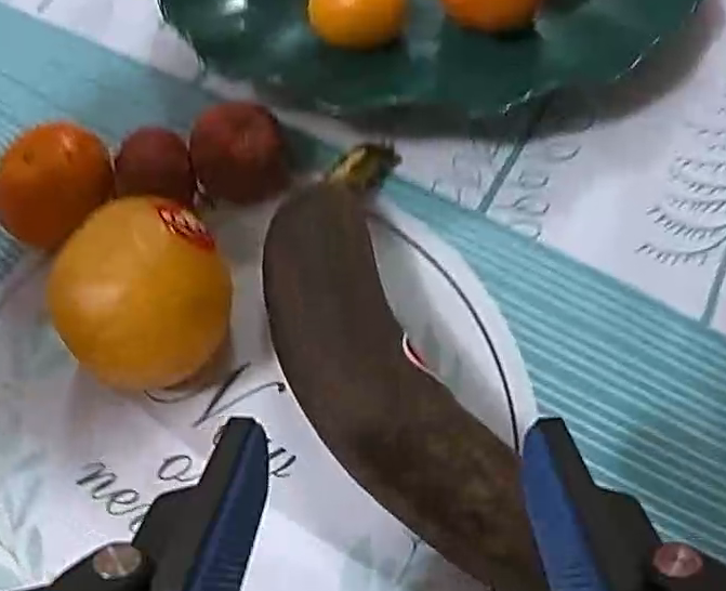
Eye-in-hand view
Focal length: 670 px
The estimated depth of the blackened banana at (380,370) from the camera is 160 mm.
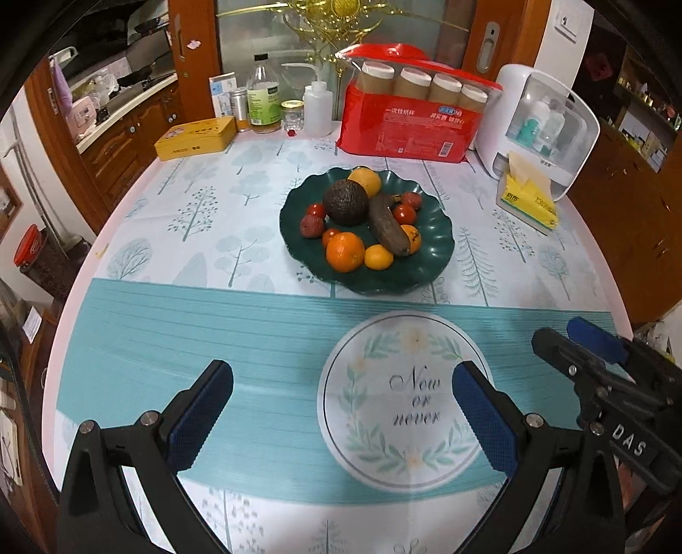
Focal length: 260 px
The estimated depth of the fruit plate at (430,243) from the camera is 349 mm.
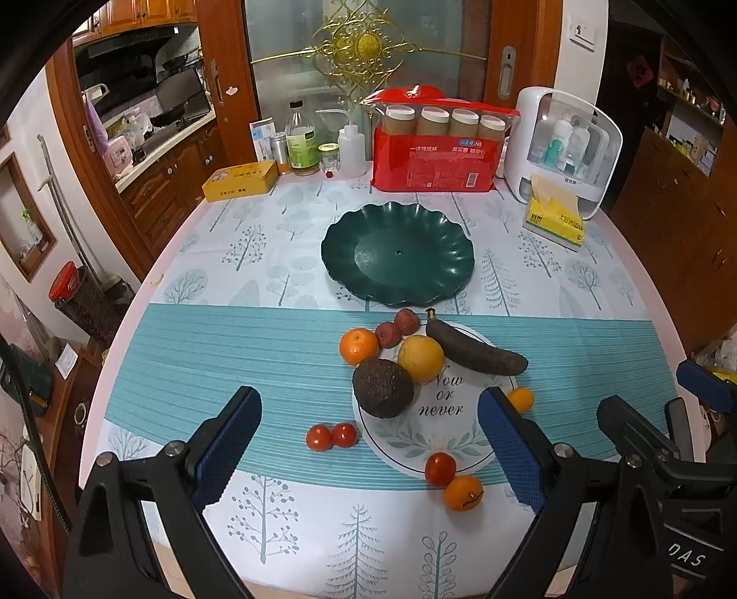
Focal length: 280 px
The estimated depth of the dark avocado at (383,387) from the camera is 268 mm.
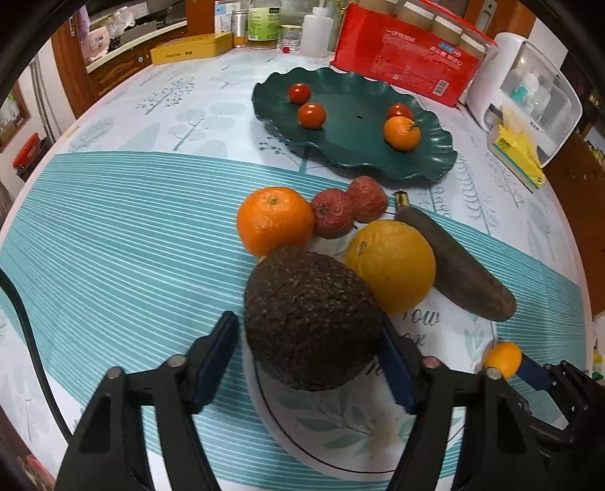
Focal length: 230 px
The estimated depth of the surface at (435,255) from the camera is 136 mm.
